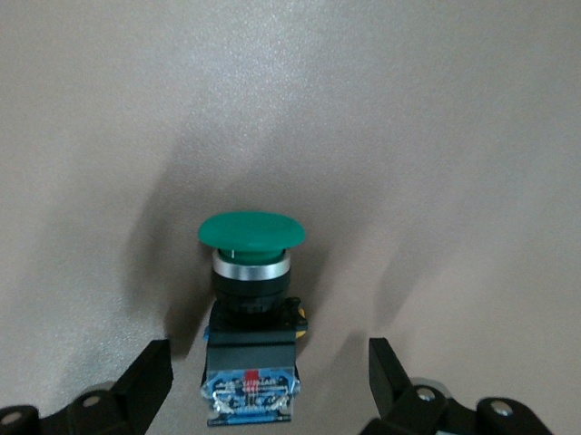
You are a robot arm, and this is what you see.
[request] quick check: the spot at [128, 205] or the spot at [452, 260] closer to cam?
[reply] The spot at [128, 205].
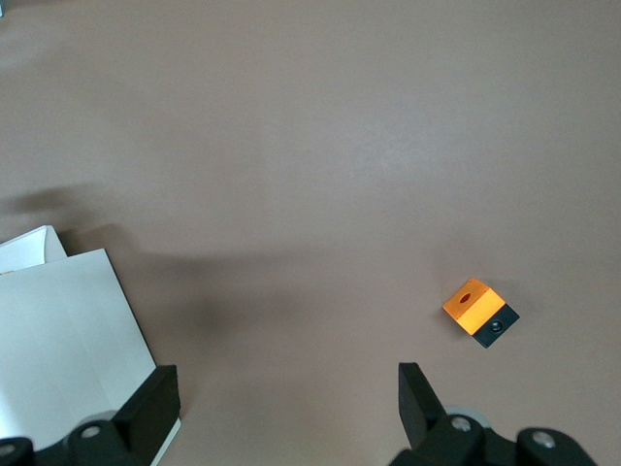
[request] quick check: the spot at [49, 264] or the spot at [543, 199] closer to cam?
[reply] The spot at [49, 264].
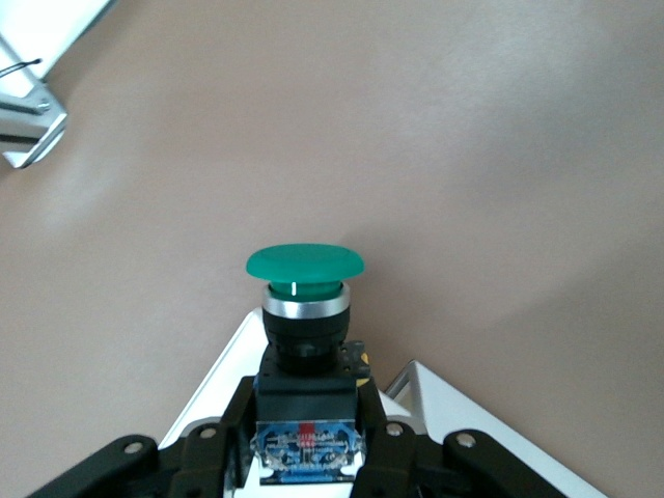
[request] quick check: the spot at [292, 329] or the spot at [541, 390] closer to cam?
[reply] The spot at [292, 329].
